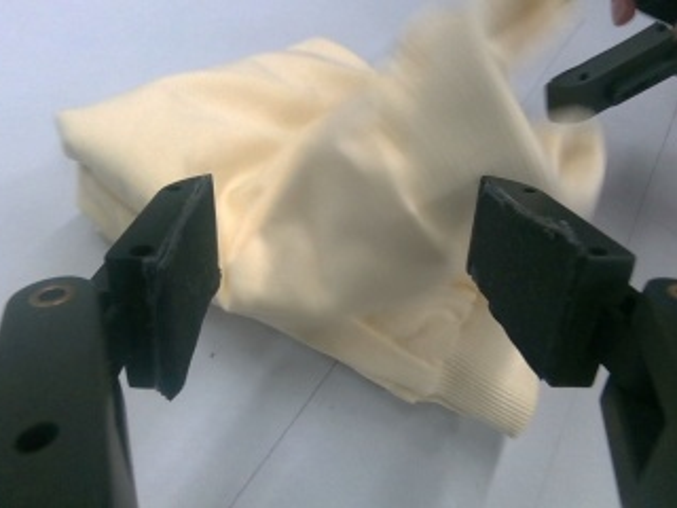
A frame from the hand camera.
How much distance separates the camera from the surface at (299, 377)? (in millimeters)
183 millimeters
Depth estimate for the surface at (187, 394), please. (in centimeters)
17.0 centimeters
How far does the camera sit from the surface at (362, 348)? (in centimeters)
16.8 centimeters
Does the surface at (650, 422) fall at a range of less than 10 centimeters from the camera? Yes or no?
yes
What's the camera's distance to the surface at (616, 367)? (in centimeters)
7.8 centimeters
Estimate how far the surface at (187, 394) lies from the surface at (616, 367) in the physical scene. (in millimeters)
142 millimeters
